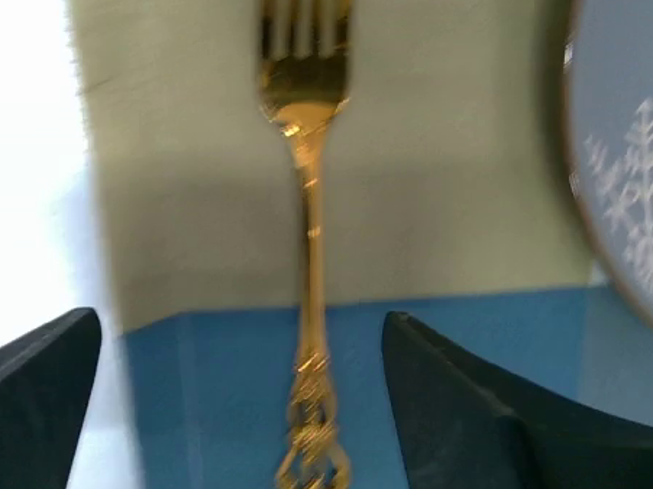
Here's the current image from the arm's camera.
Q: remaining gripper advance to the gold fork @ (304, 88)? Reply in plain English.
A: About 2.2 in, forward only.
Q: Determine whether the gripper is lined up with the gold fork to a tolerance of 0.7 in. True or false?
A: False.
